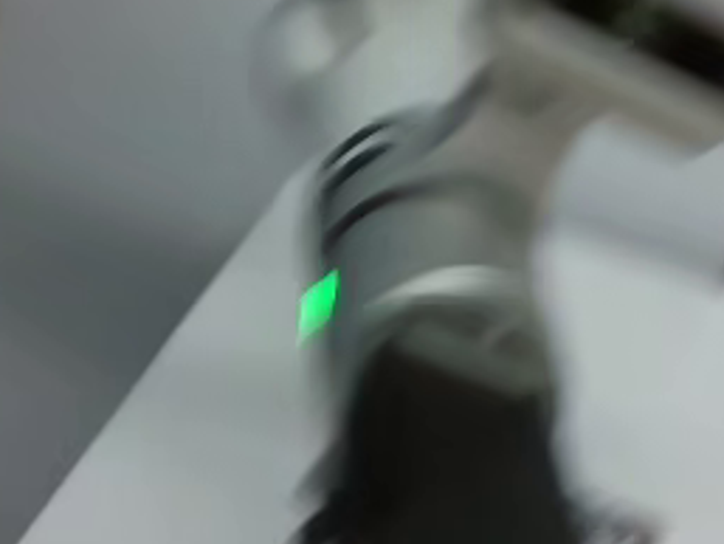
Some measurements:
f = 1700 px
please estimate depth for the point at <108, 193>
I need it in centimetres. Return JSON.

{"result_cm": 87.6}

Find the depth of the point at <204, 483>. I need it in centimetres. Return JSON.

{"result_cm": 57.2}

Given the point at <407, 520> and the point at <252, 294>, return the one closer to the camera. Return JSON.

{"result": "point at <407, 520>"}

Say the depth of the point at <223, 215>. I need it in centimetres. Return JSON.

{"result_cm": 86.2}

Depth reading at the point at <7, 167>? I need it in centimetres. Return JSON.

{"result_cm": 88.6}

Does the point at <643, 198> lie beyond 33 cm of the camera? Return JSON.

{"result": true}

Estimate, in the real 3D scene, the distance from the point at <407, 520> to the point at <7, 167>. I need it in centimetres. Return JSON.

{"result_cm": 59.1}

